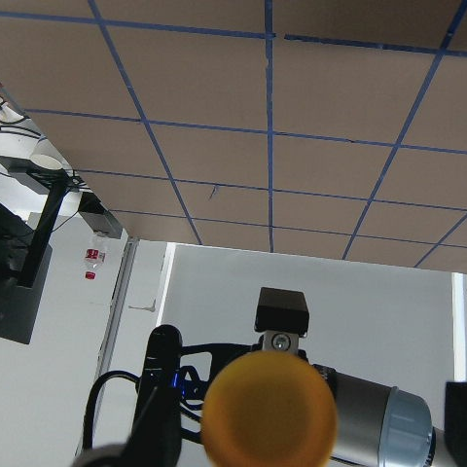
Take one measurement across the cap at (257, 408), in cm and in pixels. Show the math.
Physical span ≈ 5.2 cm
Edges: (202, 408), (336, 408)
Span in pixels = 336 - 202 = 134 px
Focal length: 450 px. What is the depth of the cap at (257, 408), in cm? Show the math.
Distance from the camera = focal length * physical span / span in pixels = 450 * 5.2 / 134 = 17.5 cm
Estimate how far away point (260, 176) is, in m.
1.02
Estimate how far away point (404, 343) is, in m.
2.17
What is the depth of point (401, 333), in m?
2.19
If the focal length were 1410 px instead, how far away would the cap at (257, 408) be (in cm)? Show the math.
Distance from the camera = focal length * physical span / span in pixels = 1410 * 5.2 / 134 = 54.7 cm
